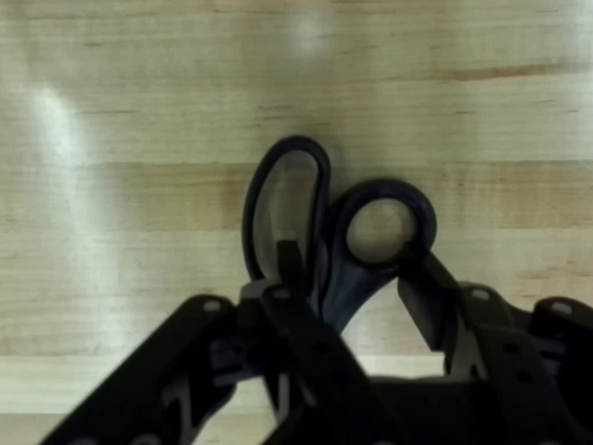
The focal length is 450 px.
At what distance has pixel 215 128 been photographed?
16.8 centimetres

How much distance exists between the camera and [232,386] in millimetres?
119

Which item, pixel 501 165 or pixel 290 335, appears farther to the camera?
pixel 501 165

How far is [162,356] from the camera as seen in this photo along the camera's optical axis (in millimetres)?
96

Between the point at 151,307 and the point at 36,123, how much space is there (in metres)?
0.083

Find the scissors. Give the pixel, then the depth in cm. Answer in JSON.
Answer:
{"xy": [348, 290], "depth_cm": 18.0}

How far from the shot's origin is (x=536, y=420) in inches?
2.98

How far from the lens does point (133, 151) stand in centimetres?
16.9

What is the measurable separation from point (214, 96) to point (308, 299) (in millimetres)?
85

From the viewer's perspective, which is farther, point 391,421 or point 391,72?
point 391,72

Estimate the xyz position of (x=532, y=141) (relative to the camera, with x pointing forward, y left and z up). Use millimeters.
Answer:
(174, -87, 30)

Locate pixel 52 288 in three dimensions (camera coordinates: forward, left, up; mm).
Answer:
(178, 98, -27)

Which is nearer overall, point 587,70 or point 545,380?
point 545,380

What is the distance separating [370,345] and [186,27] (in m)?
0.142

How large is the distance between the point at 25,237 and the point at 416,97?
16.0cm

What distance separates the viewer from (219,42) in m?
0.162

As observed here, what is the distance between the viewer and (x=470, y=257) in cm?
18.2

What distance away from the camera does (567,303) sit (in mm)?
122
